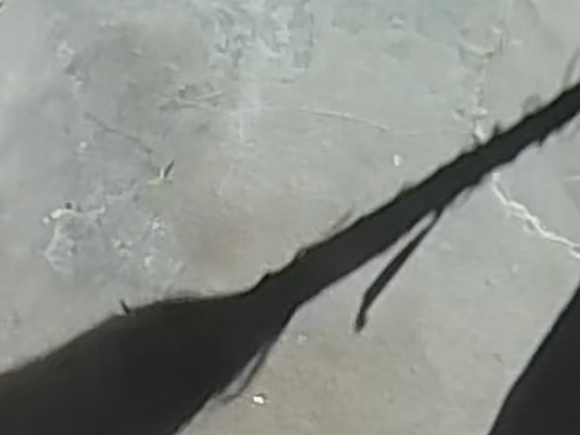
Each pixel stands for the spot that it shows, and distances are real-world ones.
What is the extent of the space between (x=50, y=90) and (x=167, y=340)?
0.511 metres

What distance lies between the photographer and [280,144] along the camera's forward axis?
168.3 cm

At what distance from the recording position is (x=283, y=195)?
5.344 feet

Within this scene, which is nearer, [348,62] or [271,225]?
[271,225]

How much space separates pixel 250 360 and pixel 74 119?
52.3 centimetres

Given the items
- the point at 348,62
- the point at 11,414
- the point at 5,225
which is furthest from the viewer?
the point at 348,62

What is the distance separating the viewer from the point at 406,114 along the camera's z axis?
173.8 cm

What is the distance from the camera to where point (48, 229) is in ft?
5.133

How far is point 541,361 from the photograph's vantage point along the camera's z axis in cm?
150.6

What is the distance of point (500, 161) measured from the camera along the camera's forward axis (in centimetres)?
167.7

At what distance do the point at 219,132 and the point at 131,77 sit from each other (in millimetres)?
191

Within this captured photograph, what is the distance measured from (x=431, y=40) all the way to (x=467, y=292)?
0.514 metres

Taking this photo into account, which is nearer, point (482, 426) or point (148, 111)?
point (482, 426)

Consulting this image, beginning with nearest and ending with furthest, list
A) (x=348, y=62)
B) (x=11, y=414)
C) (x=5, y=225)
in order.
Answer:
(x=11, y=414) < (x=5, y=225) < (x=348, y=62)

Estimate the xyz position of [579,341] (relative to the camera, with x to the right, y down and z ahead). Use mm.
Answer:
(433, 186, 1527)

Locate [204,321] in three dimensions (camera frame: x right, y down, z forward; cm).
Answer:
(-12.8, 15.5, 149.4)

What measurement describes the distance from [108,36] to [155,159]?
0.271m

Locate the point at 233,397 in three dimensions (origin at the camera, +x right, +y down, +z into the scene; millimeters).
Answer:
(-81, 257, 1435)

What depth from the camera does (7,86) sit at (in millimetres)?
1702

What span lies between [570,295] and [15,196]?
883 mm

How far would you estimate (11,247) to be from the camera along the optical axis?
5.062ft

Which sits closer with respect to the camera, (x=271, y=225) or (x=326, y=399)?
(x=326, y=399)

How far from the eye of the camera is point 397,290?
1.541 m
